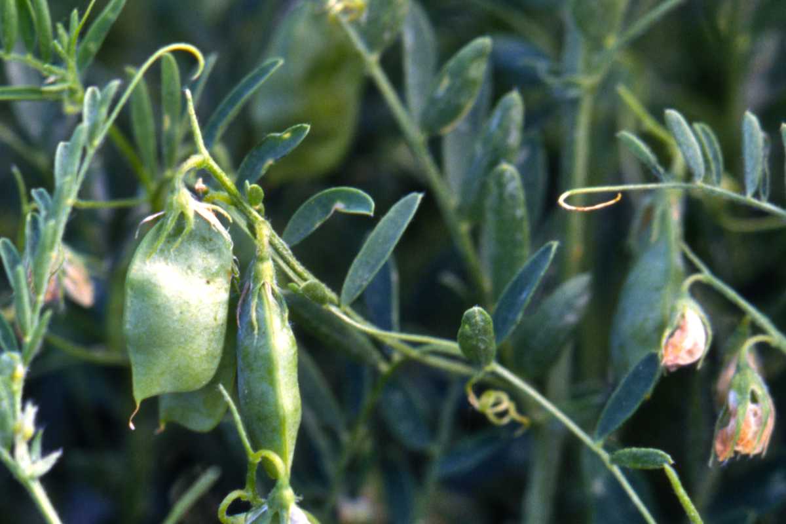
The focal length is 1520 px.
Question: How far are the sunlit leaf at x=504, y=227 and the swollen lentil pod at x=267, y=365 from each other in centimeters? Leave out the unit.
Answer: 2.8

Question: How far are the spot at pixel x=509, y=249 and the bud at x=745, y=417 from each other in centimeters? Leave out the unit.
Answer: 2.4

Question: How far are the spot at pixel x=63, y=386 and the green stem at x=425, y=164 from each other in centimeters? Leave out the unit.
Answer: 5.8

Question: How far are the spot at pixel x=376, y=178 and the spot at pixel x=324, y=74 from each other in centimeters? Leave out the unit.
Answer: 2.1

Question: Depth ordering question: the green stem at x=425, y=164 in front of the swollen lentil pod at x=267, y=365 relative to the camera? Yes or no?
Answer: No

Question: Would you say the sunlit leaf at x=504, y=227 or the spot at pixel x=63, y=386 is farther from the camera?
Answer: spot at pixel x=63, y=386

